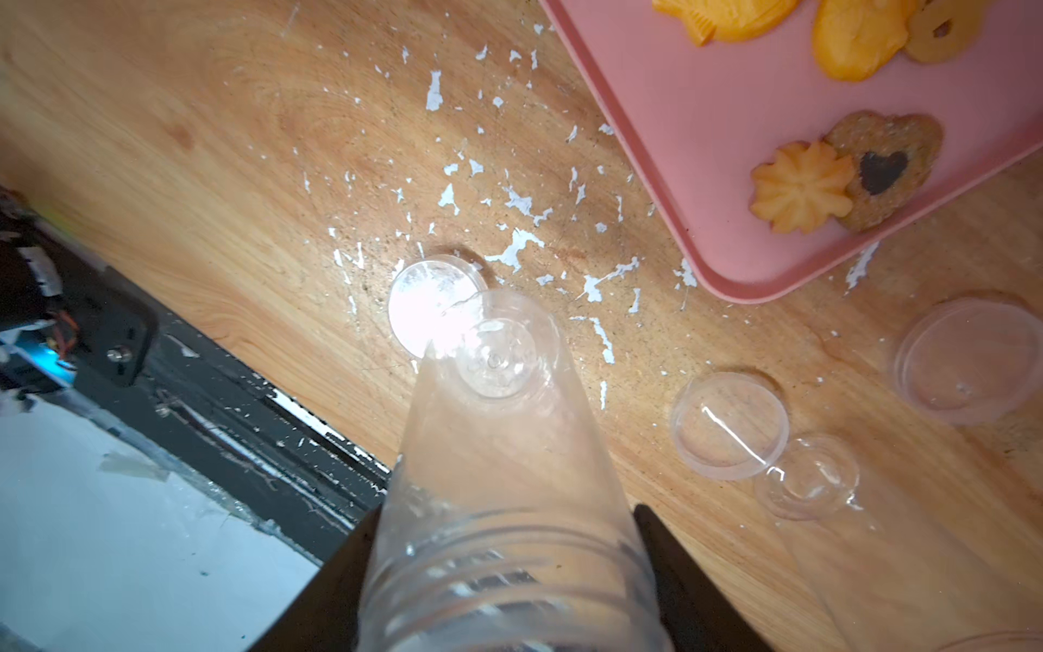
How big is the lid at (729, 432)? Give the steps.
Real span ≈ 7.1 cm
Edge pixels: (729, 372), (729, 479)
Span in pixels = 479 - 372 = 107 px
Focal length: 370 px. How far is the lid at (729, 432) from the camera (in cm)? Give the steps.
Distance = focal length * real span / span in pixels = 370 * 7.1 / 107 = 24.6 cm
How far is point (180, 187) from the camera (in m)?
0.25
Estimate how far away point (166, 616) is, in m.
0.38
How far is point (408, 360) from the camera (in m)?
0.26
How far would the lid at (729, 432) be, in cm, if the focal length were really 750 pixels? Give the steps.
Distance = focal length * real span / span in pixels = 750 * 7.1 / 107 = 49.8 cm
